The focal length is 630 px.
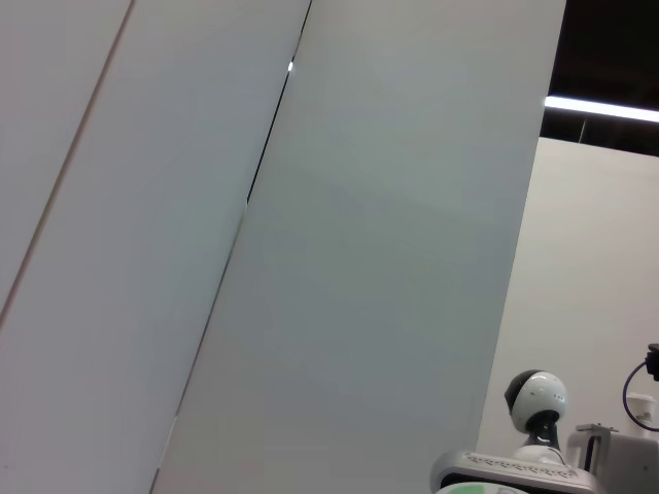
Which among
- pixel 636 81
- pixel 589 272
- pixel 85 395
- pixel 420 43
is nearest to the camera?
pixel 85 395

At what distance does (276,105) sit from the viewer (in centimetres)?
95.4

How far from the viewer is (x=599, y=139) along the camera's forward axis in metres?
3.670

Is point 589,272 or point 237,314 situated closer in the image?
point 237,314

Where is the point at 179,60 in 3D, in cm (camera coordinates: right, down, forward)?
(-14.7, -19.6, 65.0)

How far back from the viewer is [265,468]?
81.2 centimetres

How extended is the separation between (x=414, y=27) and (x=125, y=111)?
0.552m

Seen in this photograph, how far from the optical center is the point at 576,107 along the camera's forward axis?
11.964 feet

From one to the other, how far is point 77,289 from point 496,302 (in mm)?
535

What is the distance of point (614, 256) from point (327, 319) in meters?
2.336

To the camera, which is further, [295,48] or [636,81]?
[636,81]

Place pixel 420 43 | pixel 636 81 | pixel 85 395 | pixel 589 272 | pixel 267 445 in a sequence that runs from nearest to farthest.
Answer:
pixel 85 395 < pixel 267 445 < pixel 420 43 < pixel 589 272 < pixel 636 81

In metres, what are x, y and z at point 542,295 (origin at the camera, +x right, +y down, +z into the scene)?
(0.965, 0.204, 2.778)

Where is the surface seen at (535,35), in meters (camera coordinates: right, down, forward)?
(0.319, -0.322, 0.949)

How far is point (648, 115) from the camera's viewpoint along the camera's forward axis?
359.6cm

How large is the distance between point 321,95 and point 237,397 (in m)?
0.462

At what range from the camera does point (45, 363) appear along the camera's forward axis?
547 mm

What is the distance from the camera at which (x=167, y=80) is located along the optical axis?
0.634 metres

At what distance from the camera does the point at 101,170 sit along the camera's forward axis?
56.2cm

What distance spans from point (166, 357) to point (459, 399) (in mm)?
376

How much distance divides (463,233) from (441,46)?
0.975ft

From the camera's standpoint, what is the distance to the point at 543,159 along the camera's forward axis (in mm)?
2961

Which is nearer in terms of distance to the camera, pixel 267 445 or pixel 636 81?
pixel 267 445
